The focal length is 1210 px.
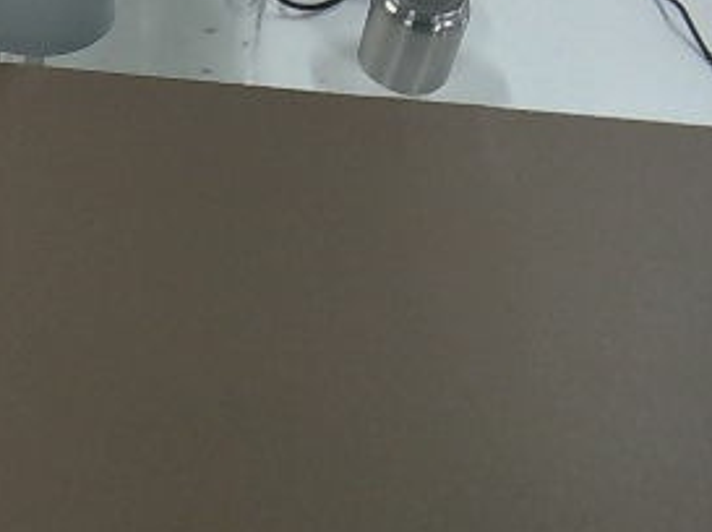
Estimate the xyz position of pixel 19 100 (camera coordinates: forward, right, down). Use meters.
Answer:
(0.507, -0.139, -0.068)

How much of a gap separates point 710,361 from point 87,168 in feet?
0.869

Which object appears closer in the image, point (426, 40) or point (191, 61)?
point (191, 61)

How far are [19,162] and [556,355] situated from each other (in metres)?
0.227

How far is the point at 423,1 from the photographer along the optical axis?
0.694m

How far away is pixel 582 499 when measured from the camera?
1.445ft

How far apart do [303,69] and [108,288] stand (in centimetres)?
29.0

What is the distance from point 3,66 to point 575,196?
252mm

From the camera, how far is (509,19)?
78.8 centimetres

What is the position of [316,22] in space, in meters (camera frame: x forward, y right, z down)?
(0.741, -0.024, -0.145)

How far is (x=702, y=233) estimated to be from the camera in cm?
54.2

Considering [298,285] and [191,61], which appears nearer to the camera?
[298,285]

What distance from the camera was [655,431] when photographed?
1.533 ft

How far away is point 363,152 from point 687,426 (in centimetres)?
17.8

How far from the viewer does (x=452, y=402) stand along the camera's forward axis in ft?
1.497

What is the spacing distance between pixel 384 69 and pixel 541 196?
0.206m

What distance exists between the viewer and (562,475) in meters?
0.445

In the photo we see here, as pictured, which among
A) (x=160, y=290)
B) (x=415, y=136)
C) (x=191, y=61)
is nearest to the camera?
(x=160, y=290)

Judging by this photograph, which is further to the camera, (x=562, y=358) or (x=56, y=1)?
(x=56, y=1)

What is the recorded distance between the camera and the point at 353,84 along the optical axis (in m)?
0.713

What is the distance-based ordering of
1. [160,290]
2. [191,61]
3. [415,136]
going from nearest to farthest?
[160,290] < [415,136] < [191,61]

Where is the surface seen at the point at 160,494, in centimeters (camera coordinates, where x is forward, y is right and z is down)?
(40.7, -6.6, 7.7)

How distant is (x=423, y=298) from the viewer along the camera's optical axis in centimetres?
48.6
